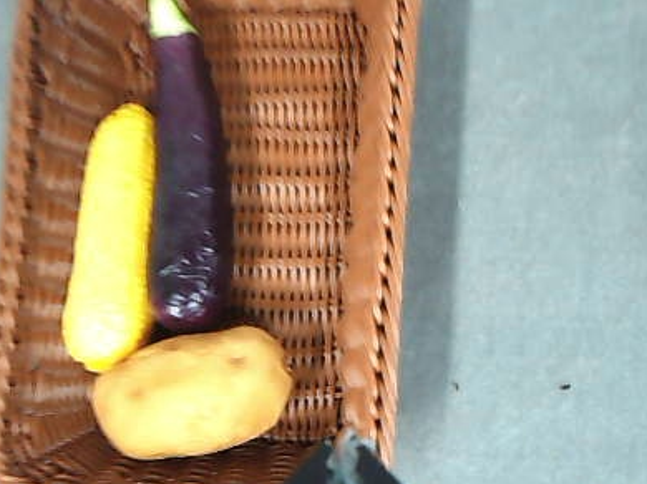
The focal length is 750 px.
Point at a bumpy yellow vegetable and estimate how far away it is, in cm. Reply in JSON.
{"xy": [107, 320], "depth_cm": 34.6}
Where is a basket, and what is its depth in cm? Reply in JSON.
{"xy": [306, 2], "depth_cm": 38.2}
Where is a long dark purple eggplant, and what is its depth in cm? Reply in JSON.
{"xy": [191, 249], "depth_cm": 34.5}
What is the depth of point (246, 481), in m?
0.346
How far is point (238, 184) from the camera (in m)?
0.389
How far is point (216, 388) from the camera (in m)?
0.324
